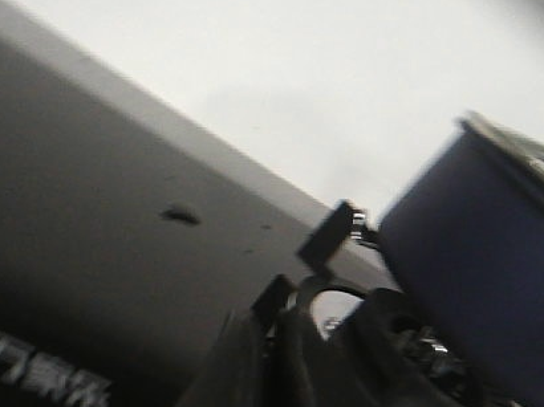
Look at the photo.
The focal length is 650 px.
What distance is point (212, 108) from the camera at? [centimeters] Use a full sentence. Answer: Point (212, 108) lies at roughly 57.1 cm from the camera.
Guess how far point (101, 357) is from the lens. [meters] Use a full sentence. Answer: Point (101, 357) lies at roughly 0.263 m from the camera.
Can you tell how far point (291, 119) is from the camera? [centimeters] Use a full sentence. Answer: The range from the camera to point (291, 119) is 58.5 cm.
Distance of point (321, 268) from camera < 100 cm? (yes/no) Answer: yes
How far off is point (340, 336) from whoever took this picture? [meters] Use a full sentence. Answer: Along the camera's viewing axis, point (340, 336) is 0.390 m out.
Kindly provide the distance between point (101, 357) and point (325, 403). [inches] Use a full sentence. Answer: The direct distance between point (101, 357) and point (325, 403) works out to 7.8 in.
